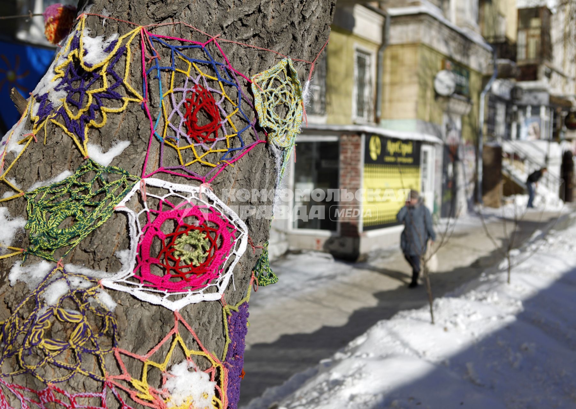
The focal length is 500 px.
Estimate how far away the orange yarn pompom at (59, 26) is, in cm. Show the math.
Opposite edges: (56, 3), (56, 44)
Real size ≈ 20.6 cm
Size in the image = 44 - 3 = 41 px
Depth = focal length * real size / size in the image = 500 * 20.6 / 41 = 251.2 cm
